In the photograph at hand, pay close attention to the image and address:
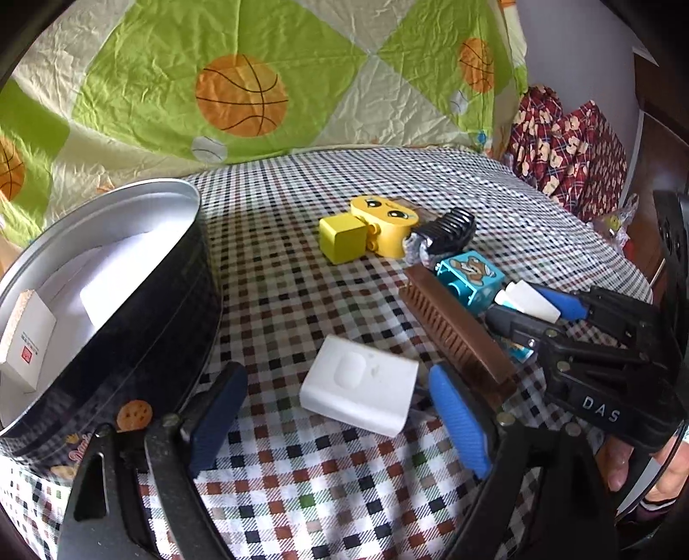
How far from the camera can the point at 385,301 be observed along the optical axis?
17.3 cm

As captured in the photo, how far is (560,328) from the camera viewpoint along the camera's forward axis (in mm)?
101

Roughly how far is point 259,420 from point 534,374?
0.542ft

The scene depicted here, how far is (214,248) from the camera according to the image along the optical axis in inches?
8.60

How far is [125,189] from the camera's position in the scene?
0.639ft

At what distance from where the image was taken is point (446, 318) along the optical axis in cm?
13.4

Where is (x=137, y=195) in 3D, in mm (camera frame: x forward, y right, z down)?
(204, -211, -104)

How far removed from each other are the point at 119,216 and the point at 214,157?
0.240 metres

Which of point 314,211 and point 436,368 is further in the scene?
point 314,211

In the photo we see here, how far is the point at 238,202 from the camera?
0.953ft

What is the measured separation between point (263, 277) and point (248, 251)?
0.131 ft

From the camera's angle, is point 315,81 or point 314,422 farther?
point 315,81

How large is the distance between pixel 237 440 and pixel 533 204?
52.1 centimetres

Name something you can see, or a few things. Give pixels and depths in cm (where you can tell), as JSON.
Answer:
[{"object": "small white box", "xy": [26, 340]}, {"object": "white rounded case", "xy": [360, 391], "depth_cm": 10.6}, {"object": "round metal tin", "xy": [129, 301], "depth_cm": 7.6}, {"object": "brown brush", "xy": [455, 331], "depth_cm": 12.9}]

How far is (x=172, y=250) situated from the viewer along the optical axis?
0.098 meters

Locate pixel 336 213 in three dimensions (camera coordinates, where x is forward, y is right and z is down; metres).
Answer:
(0.268, 0.000, -0.086)

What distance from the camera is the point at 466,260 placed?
0.159m

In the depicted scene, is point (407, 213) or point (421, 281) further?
point (407, 213)
